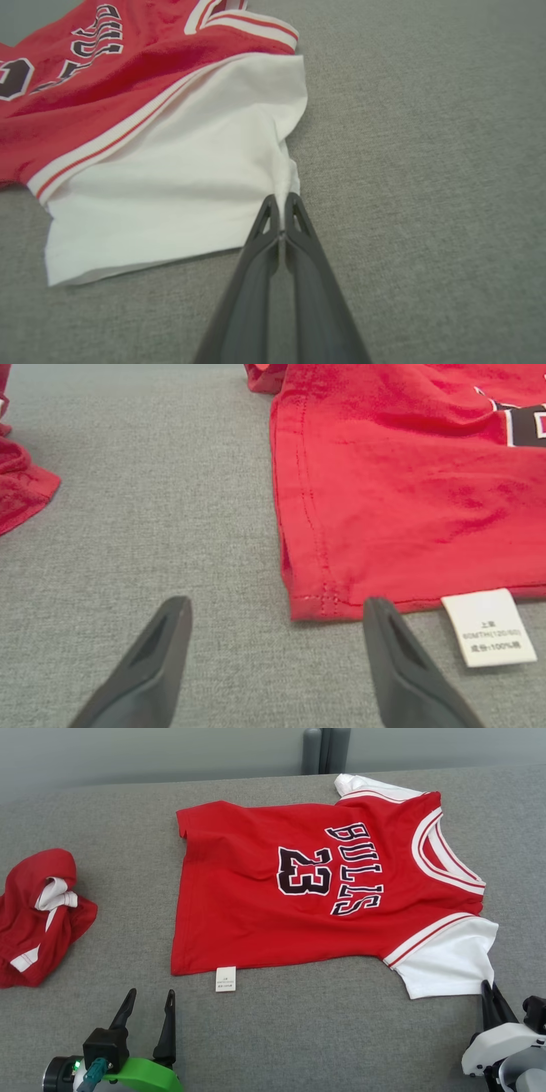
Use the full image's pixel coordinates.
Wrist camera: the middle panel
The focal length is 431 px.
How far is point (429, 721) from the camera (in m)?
0.072
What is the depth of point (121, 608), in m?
0.172
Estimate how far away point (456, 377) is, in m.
0.326
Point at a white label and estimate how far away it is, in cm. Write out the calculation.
Pixel: (488, 628)
Opposite edges: (476, 593), (502, 664)
Size in pixels = sqrt((502 - 476)^2 + (664 - 593)^2) = 76 px
Real size ≈ 2.9 cm
Depth = focal length * real size / size in pixels = 431 * 2.9 / 76 = 16.4 cm
